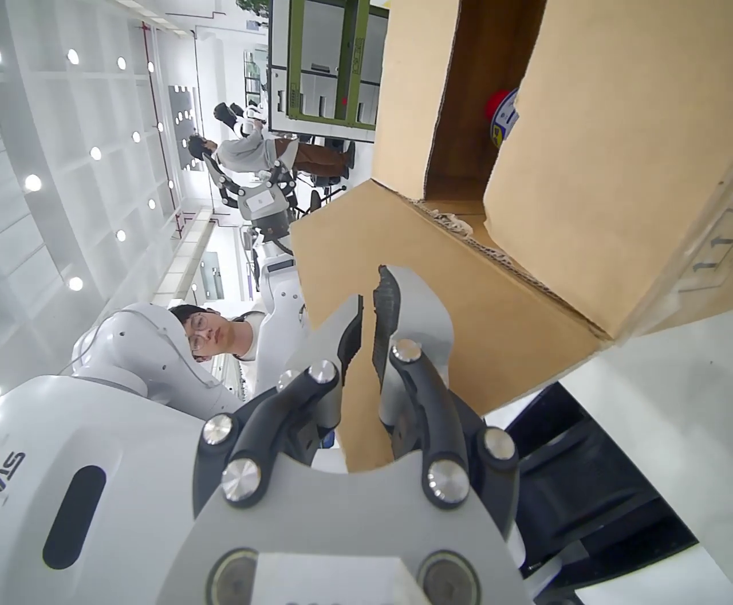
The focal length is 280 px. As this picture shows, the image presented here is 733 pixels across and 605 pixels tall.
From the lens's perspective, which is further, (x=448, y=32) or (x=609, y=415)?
(x=609, y=415)

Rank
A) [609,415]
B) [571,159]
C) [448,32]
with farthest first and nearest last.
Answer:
[609,415]
[448,32]
[571,159]

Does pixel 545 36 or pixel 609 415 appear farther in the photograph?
pixel 609 415

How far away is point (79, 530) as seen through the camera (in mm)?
177

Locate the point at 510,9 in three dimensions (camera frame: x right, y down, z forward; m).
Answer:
(0.173, -0.309, 0.268)

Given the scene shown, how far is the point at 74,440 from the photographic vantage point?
21.4 cm

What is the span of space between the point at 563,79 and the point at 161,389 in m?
0.54

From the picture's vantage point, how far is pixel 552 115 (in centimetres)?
13.2

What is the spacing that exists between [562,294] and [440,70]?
0.19m

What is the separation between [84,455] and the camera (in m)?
0.21

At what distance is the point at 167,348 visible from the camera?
1.293 feet

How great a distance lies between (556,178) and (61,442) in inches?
15.70

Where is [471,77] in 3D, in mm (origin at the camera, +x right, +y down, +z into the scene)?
(137, -249, 302)

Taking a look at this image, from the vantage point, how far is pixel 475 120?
1.075 ft

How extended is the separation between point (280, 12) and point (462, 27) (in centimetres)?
174.3

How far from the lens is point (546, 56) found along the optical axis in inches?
5.12

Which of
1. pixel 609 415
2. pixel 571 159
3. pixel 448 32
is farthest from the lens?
pixel 609 415

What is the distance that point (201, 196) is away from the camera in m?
6.28

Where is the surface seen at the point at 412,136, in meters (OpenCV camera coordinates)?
(0.054, -0.144, 0.249)

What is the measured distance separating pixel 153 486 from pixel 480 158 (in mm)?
496

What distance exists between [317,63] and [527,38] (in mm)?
1743

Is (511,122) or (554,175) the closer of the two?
(554,175)

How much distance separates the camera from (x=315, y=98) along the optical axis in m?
1.68
